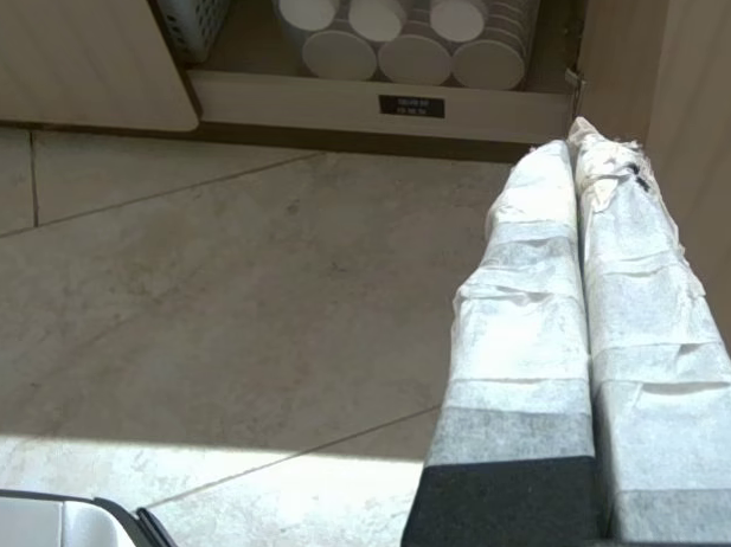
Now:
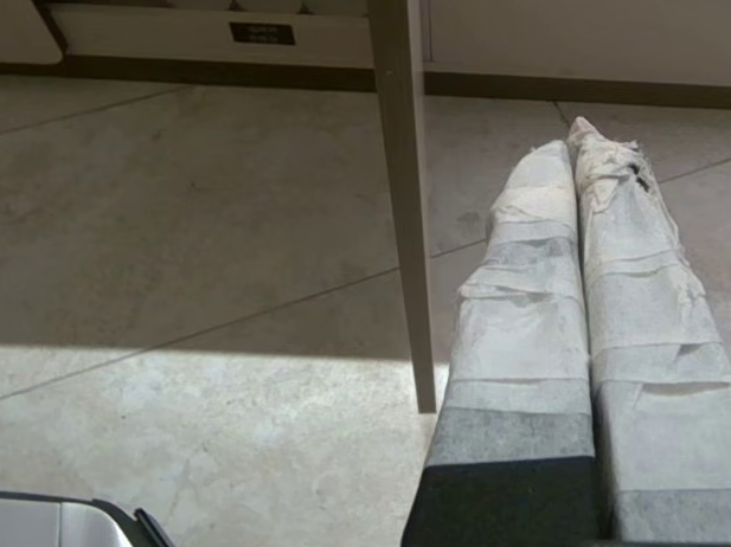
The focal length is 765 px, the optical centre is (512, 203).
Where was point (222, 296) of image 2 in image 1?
[375, 393]
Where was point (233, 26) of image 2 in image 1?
[382, 98]
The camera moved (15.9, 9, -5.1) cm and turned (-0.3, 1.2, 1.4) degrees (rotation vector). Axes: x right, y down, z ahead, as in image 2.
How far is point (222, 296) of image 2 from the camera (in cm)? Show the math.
Same point in image 1: (375, 393)
Lens distortion: small
With the camera's turn undone = (375, 393) rotated by (0.3, -1.2, -1.4) degrees = (363, 393)
Disparity in x = 363 - 222 = 141 px
Pixels from centre = 363 - 512 = -149 px
Depth = (focal length * move right - pixels from centre * move ahead) / disparity = (765 * 15.9 - (-149) * (-5.1)) / 141 = (12163.5 - 759.9) / 141 = 11403.6 / 141 = 80.9 cm
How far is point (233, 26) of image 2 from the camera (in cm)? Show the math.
Same point in image 1: (382, 98)
Lens distortion: small
With the camera's turn undone = (382, 98) rotated by (0.3, -1.2, -1.4) degrees = (363, 97)
Disparity in x = 363 - 233 = 130 px
Pixels from centre = 363 - 512 = -149 px
Depth = (focal length * move right - pixels from centre * move ahead) / disparity = (765 * 15.9 - (-149) * (-5.1)) / 130 = (12163.5 - 759.9) / 130 = 11403.6 / 130 = 87.7 cm
